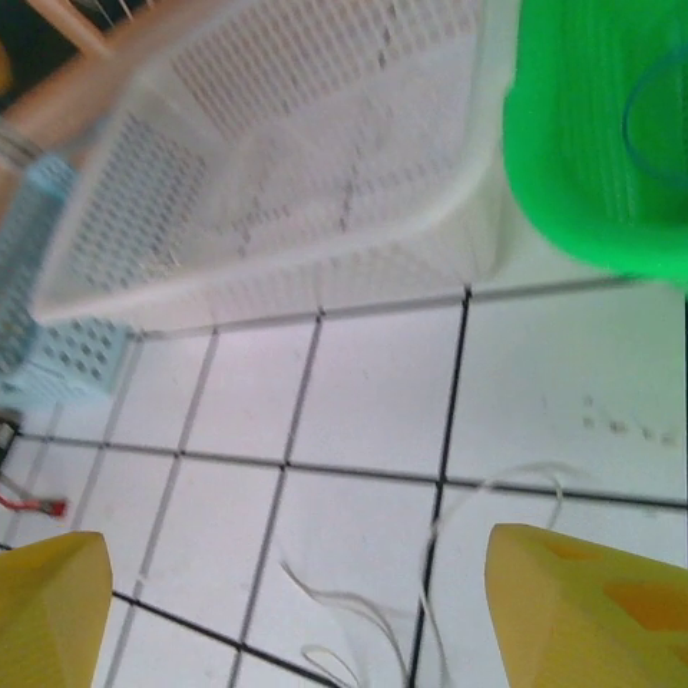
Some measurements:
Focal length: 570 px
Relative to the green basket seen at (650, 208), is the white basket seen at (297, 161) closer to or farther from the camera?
farther
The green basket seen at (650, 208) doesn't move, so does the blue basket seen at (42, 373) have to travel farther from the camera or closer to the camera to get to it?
closer
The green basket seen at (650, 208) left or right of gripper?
right
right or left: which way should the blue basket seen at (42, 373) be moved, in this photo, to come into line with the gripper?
right
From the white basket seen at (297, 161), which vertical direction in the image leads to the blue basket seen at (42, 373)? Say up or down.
down
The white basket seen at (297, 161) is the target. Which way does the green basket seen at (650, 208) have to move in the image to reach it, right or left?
left
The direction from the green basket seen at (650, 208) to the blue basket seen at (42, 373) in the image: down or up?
down
